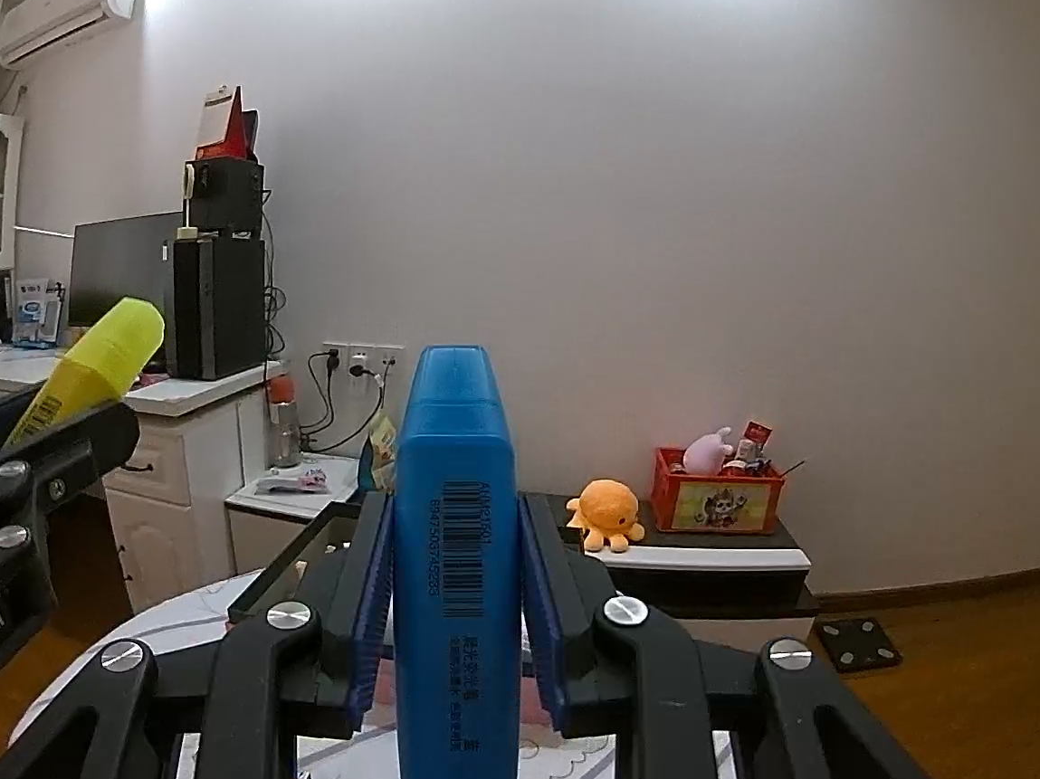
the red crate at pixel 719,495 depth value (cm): 125.0
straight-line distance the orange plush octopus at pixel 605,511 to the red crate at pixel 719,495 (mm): 308
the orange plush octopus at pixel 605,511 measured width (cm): 15.6
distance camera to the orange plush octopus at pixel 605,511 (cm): 122.9
